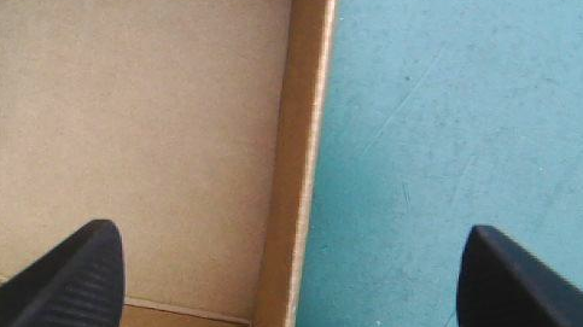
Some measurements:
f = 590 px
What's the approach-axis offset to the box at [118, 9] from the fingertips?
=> 7.4 inches
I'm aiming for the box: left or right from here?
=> left
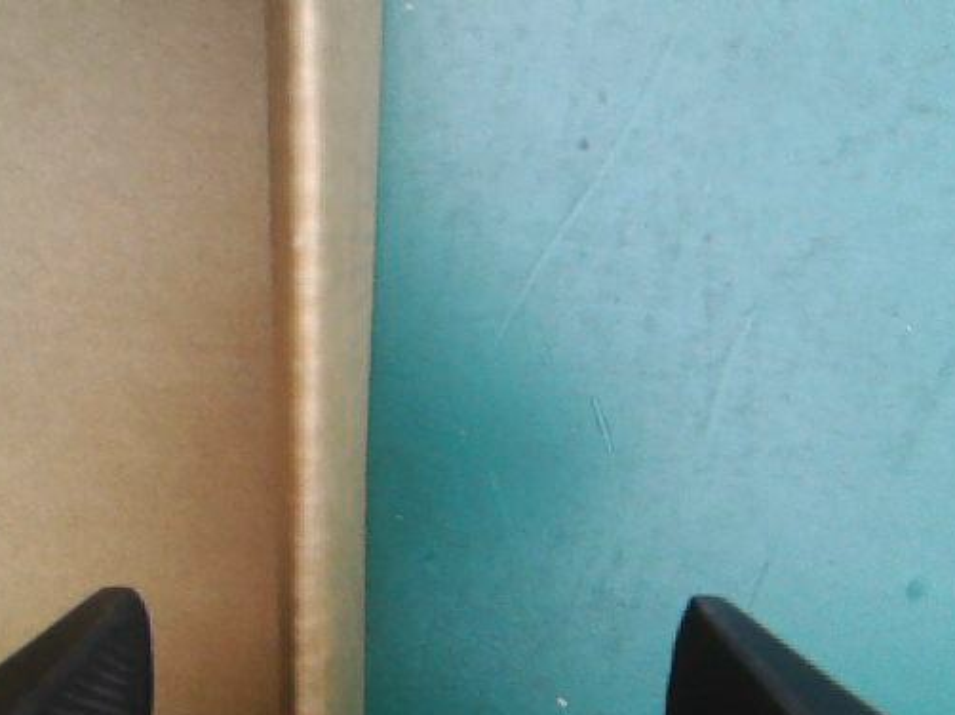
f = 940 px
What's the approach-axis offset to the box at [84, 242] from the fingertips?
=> 3.5 inches
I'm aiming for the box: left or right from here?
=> left
